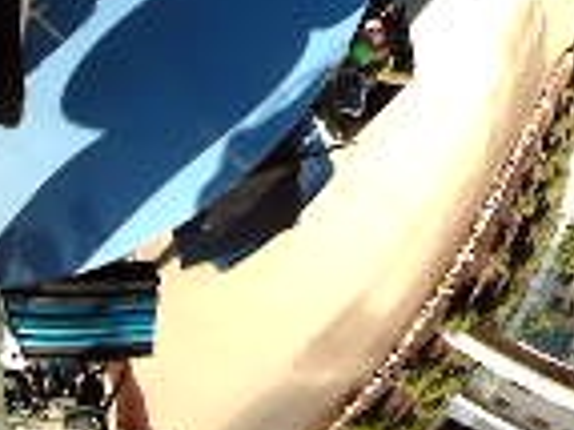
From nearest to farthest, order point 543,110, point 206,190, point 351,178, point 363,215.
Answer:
point 206,190
point 351,178
point 363,215
point 543,110

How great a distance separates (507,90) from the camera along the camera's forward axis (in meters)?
2.85

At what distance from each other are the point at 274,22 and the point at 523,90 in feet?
15.14

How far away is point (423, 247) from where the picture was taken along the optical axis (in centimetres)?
305.4

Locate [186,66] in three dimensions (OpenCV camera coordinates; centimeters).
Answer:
(-10.6, -14.1, 27.5)

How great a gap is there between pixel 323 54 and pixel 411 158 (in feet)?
6.60

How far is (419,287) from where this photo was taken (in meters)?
3.53

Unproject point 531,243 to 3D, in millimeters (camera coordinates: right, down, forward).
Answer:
(4473, 930, 4836)

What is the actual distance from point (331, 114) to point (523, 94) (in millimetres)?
4009

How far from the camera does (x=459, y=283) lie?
427.7 centimetres

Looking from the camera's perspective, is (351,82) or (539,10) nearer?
(351,82)

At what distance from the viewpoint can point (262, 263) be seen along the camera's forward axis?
173.7 centimetres

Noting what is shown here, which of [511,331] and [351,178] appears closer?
[351,178]

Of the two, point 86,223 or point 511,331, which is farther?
point 511,331

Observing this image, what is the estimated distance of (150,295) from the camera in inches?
18.25

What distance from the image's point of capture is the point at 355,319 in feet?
9.30

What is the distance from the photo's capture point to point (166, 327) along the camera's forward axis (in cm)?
160.4

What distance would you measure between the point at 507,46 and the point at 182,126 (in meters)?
3.71

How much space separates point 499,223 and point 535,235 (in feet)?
4.82

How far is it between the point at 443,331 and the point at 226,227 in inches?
196.88

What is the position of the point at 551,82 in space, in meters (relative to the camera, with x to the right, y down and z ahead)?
(4.698, -1.887, 3.766)

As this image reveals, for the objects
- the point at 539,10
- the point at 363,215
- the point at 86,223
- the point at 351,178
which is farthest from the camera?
the point at 539,10

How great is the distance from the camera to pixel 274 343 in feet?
7.37
